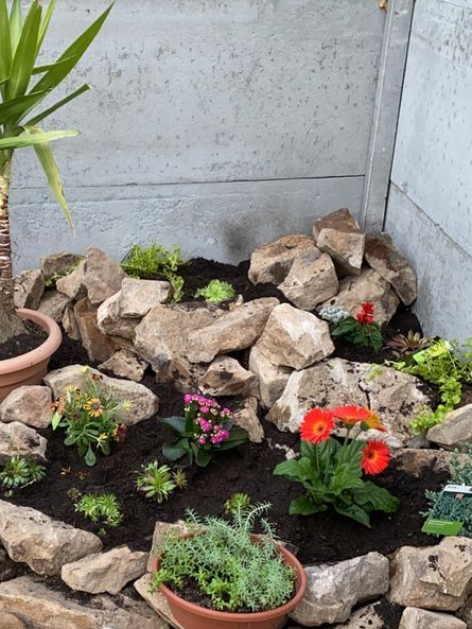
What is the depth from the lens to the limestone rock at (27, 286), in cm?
420.3
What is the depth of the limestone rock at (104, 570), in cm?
285.5
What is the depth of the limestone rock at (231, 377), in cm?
356.8
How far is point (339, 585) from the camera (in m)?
2.74
